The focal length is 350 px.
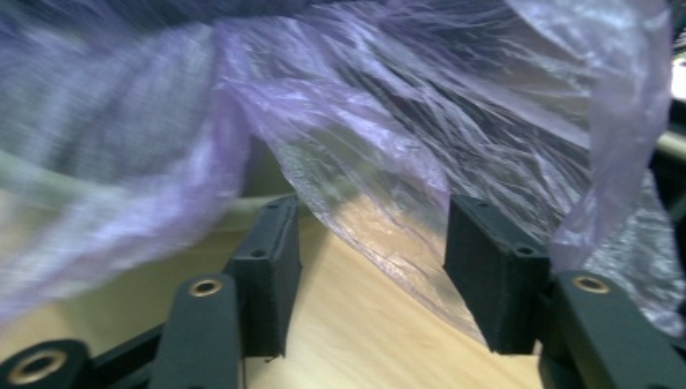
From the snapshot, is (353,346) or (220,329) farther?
(353,346)

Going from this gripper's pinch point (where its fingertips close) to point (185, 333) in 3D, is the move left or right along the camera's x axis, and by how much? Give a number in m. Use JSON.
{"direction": "left", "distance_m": 0.033}

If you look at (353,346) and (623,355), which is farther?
(353,346)

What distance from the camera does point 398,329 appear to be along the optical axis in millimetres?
351

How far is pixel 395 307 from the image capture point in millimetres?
375

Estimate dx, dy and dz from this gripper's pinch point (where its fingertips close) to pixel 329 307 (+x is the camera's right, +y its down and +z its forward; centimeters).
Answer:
(-2.2, 10.6, 24.0)

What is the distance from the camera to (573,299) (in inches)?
2.38

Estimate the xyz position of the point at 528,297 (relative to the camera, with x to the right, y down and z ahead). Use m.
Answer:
(0.037, 0.021, 0.070)

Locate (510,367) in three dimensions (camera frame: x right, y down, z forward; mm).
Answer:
(168, 173, 349)

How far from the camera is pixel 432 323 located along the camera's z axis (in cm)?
37.0

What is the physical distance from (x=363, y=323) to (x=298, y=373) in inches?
3.30

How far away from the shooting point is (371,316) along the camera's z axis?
35.6cm

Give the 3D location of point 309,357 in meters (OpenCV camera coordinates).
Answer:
(-0.028, 0.141, 0.303)

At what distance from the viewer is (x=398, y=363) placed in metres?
0.32

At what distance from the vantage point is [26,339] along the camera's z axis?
255 millimetres

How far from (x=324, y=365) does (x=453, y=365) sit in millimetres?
128

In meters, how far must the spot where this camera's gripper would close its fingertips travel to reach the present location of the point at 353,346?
0.25

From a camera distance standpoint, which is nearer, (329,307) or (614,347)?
(614,347)

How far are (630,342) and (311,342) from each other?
29.4 centimetres

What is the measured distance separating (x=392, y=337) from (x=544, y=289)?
29.7cm

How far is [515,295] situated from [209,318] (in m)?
0.06

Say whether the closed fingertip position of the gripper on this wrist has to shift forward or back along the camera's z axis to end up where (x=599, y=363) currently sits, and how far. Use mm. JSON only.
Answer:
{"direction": "back", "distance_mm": 62}

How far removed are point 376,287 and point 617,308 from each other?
0.34 m

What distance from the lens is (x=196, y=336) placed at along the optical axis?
0.05m

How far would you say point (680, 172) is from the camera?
1522mm
